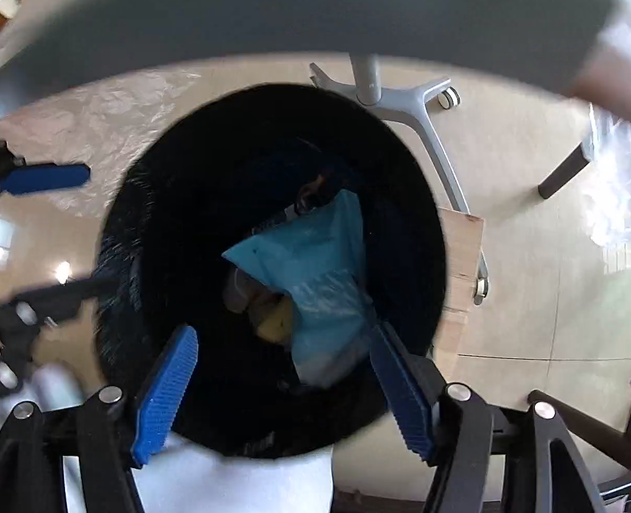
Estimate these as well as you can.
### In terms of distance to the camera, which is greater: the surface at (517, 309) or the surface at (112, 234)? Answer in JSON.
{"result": "surface at (517, 309)"}

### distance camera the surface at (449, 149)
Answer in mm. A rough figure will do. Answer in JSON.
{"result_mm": 826}

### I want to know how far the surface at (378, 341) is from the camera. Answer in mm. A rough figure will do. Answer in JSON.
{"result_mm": 104}

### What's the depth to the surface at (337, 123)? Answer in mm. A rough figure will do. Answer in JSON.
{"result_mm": 180}

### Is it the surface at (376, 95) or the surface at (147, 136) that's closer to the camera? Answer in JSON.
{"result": "surface at (147, 136)"}

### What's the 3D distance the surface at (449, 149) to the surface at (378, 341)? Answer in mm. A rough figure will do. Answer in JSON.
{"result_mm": 875}

